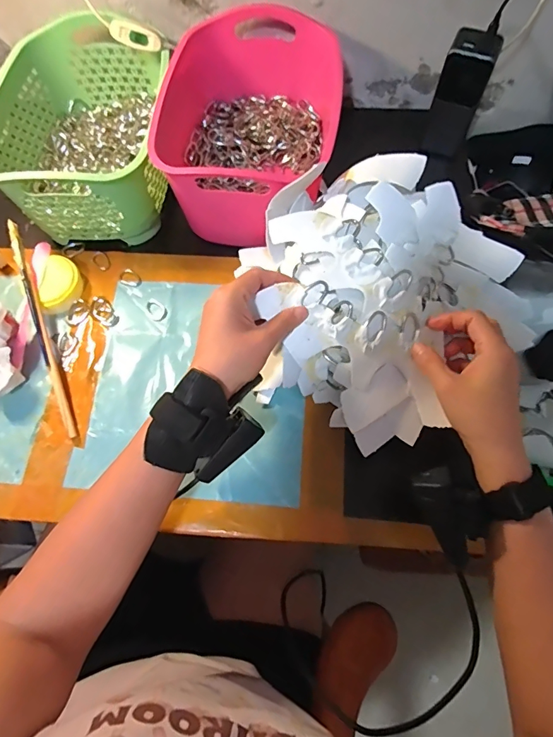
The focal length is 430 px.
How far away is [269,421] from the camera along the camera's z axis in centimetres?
45.3

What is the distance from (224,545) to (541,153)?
764 mm

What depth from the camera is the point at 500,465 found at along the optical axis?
0.332 metres

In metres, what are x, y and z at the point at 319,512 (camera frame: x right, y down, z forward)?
(0.042, 0.142, 0.421)

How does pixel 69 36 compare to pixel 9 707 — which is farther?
pixel 69 36

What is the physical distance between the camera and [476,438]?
344 millimetres

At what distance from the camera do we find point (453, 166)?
59.7 centimetres

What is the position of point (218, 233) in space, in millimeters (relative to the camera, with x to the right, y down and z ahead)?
(-70, -164, 522)

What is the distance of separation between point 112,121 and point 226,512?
1.762ft

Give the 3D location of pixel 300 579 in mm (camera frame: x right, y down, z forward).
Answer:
(29, 253, 513)

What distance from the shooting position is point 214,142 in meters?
0.568

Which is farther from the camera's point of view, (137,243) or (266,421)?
(137,243)

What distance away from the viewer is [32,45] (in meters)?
0.524

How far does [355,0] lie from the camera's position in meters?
0.507

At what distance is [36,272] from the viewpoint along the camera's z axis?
1.647ft

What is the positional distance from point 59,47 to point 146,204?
0.817 feet

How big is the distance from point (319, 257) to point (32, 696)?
1.244 feet

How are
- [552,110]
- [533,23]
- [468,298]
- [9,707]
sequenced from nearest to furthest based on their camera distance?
1. [9,707]
2. [468,298]
3. [533,23]
4. [552,110]

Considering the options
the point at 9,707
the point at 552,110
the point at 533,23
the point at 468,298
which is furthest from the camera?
the point at 552,110

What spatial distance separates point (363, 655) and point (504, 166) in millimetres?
717

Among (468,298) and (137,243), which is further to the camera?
(137,243)

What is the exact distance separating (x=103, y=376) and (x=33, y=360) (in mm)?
86

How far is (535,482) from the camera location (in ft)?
1.074
